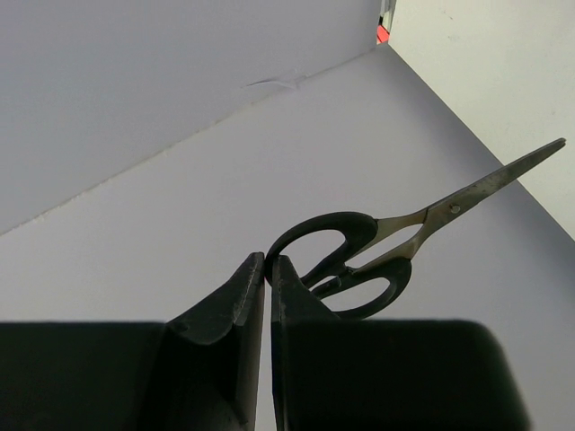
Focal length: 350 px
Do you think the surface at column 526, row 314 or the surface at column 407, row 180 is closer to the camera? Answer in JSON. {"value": "surface at column 526, row 314"}
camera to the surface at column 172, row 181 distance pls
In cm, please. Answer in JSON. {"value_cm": 43.8}
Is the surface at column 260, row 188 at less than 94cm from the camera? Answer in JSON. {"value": true}
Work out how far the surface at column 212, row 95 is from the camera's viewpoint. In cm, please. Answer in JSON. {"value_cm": 42.3}
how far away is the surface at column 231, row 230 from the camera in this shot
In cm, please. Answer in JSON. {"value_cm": 40.7}
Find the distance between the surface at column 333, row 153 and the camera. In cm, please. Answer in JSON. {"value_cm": 43.4}
